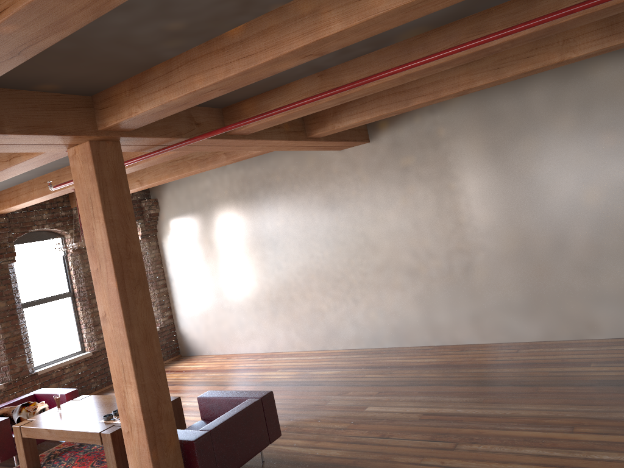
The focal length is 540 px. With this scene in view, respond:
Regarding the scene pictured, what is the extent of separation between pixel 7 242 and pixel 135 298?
16.5 ft

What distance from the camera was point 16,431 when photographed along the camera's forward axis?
19.6 feet

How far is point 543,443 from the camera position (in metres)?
4.37

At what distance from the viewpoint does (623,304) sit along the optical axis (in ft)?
21.2

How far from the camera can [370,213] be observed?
8124 millimetres

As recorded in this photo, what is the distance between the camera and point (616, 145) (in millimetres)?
6343

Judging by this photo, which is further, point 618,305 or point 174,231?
point 174,231

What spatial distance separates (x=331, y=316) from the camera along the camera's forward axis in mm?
8660

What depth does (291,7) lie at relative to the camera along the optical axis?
307 centimetres

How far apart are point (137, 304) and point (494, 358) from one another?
4537 millimetres

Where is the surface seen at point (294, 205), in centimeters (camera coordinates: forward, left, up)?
(884, 28, 7)

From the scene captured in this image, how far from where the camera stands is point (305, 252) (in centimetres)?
881

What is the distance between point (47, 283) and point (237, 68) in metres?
7.05

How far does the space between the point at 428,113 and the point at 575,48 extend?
2.69 m

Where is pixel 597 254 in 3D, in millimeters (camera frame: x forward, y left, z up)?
(6557, -3468, -551)

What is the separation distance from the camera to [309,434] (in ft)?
18.0

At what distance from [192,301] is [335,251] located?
336 centimetres

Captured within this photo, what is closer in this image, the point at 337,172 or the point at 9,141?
the point at 9,141

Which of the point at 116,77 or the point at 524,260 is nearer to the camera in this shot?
the point at 116,77

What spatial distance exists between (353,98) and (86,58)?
7.51 feet

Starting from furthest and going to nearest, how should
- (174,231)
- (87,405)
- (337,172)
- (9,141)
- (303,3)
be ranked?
(174,231) → (337,172) → (87,405) → (9,141) → (303,3)

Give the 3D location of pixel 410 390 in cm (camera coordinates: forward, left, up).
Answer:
(616, -112, -208)

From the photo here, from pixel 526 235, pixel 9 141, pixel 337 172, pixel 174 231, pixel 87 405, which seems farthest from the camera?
pixel 174 231
